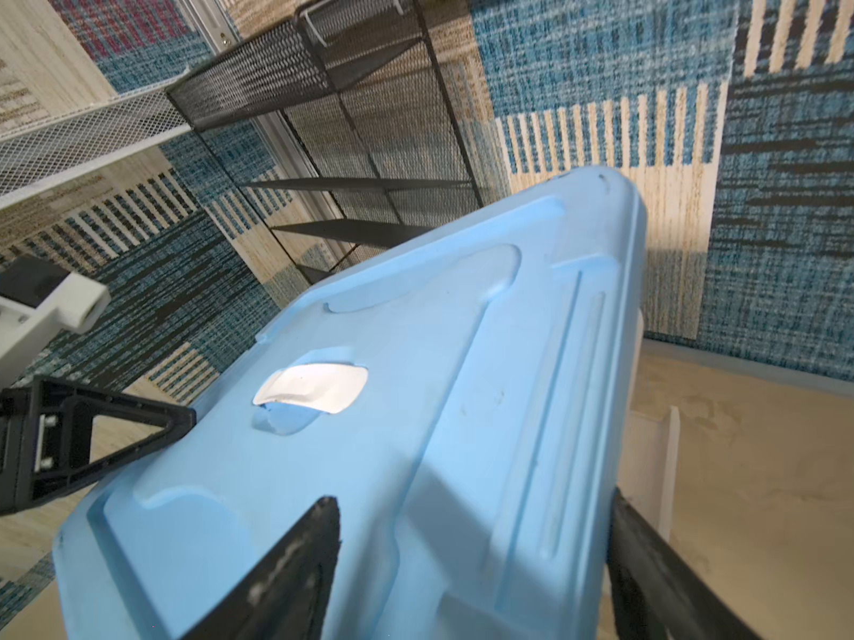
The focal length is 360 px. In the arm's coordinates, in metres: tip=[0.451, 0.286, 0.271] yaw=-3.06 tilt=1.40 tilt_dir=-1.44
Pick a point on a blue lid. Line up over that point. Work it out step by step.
Blue lid: pixel (467, 458)
Going straight down, the gripper lands at: (466, 521)
Offset right in the image ~ 0.000 m
Offset up in the image ~ 0.019 m
Image right, in the arm's axes = (cos(yaw), sin(yaw)) = (cos(-3.06), sin(-3.06)) = (-0.997, -0.082)
Image up, in the arm's axes = (-sin(yaw), cos(yaw)) = (0.082, -0.997)
Move = offset right * image right + offset up * image up = 0.000 * (-0.997, -0.082) + 0.019 * (0.082, -0.997) = (0.002, -0.019) m
Goal = tip + move = (0.451, 0.286) + (0.002, -0.019) = (0.453, 0.267) m
Length of the move = sqrt(0.002**2 + (-0.019)**2) = 0.019 m
Lined up to begin with (within 0.02 m)? 0.019 < 0.02, so yes
